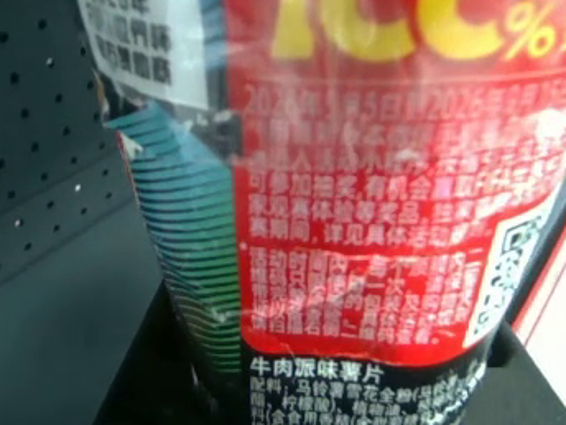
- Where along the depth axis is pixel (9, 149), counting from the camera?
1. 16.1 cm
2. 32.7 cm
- 2
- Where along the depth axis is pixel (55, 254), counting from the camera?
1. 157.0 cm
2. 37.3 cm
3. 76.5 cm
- 2
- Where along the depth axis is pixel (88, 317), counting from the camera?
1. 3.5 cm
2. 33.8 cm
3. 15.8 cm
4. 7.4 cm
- 2
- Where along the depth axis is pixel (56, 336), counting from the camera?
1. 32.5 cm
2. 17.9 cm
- 1
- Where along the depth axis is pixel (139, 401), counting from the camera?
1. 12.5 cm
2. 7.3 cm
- 2
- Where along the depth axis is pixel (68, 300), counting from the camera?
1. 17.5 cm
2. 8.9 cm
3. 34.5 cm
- 3
